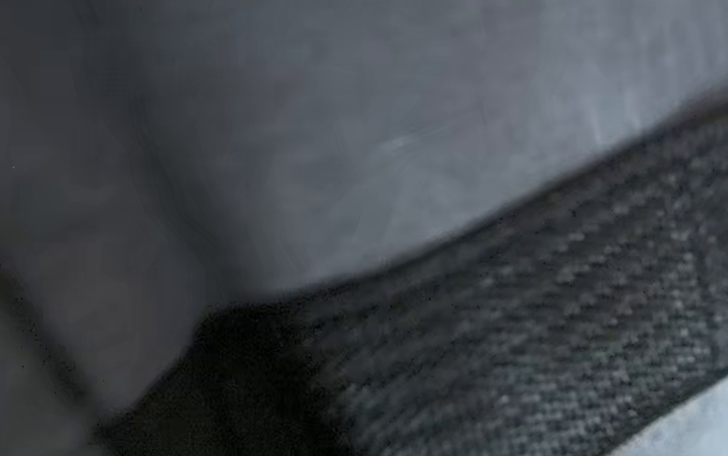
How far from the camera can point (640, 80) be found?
0.067 m

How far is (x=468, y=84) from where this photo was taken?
59 millimetres

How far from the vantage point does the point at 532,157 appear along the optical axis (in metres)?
0.063

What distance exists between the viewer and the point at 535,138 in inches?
2.47

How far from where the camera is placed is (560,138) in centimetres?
6.4

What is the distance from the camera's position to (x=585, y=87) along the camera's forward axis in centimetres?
6.4

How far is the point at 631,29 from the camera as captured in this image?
0.065m
